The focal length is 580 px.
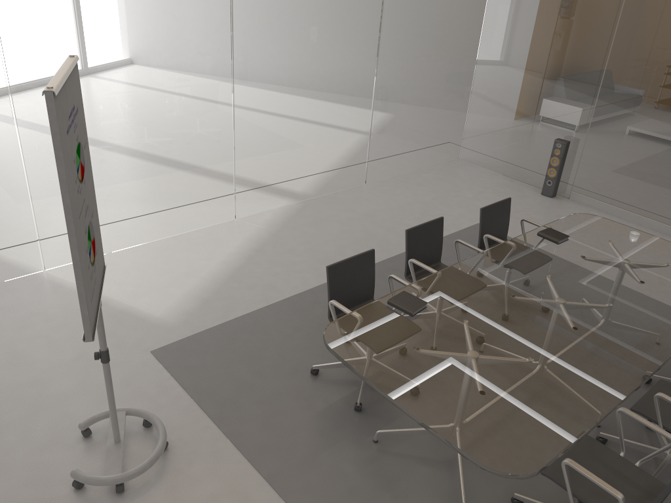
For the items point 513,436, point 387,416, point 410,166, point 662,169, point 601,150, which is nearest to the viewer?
point 513,436

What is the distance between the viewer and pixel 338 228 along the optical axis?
5991 mm

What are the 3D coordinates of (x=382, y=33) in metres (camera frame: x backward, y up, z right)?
(-6.36, 2.38, 0.51)

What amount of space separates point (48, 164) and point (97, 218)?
2063 mm

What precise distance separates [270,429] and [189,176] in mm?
2836

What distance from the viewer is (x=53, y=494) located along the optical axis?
2.99m

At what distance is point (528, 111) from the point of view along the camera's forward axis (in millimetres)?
7273

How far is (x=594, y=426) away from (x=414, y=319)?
1073 millimetres

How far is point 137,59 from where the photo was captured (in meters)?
4.71

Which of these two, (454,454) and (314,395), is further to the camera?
(314,395)

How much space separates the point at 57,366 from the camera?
385 cm

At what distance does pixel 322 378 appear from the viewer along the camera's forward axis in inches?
154

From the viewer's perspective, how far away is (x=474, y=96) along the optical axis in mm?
7810

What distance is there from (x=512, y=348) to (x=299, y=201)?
12.5 feet

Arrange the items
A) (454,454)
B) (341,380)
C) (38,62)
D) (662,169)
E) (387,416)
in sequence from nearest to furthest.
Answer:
(454,454), (387,416), (341,380), (38,62), (662,169)

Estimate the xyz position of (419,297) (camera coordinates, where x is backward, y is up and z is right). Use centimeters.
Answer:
(-355, -28, 51)

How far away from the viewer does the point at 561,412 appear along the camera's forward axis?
8.96 feet

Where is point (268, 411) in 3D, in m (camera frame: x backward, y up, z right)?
(-3.61, -1.00, -0.42)

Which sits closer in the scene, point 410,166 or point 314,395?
point 314,395

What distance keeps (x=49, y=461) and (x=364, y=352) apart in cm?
183

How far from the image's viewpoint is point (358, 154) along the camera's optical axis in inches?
271

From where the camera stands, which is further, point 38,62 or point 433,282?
point 38,62

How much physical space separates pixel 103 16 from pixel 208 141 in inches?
55.4
